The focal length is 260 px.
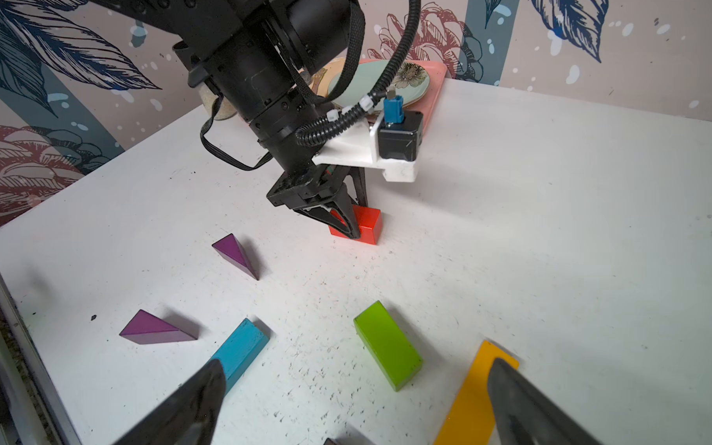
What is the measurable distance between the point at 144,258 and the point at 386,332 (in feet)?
1.101

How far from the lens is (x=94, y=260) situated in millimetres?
360

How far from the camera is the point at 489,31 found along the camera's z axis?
0.483m

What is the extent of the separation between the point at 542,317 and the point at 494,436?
10.8cm

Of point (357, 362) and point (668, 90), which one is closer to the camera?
point (357, 362)

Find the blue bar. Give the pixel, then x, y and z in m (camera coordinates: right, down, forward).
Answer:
[240,352], at (-0.108, 0.113, 0.248)

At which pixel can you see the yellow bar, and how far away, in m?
(471, 400), 0.204 m

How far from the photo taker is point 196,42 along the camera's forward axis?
169mm

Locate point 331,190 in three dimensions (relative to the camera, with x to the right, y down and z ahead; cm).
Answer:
(-2.2, -2.7, 23.9)

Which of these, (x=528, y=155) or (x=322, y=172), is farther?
(x=528, y=155)

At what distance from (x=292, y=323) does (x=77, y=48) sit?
2.082 feet

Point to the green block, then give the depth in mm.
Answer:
[388,343], 224 mm

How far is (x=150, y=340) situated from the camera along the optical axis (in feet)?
0.892

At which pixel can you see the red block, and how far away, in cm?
(368, 226), 29.2 cm

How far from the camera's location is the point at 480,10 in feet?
1.550

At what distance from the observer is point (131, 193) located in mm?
440

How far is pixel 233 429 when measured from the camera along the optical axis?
0.225m

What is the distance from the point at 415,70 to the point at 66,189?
0.682 meters

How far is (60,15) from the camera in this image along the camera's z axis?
1.492 ft

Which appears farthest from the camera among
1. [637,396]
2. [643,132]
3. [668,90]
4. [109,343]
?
[668,90]

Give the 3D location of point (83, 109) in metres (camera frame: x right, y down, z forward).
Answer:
(-0.538, -0.208, 0.519)
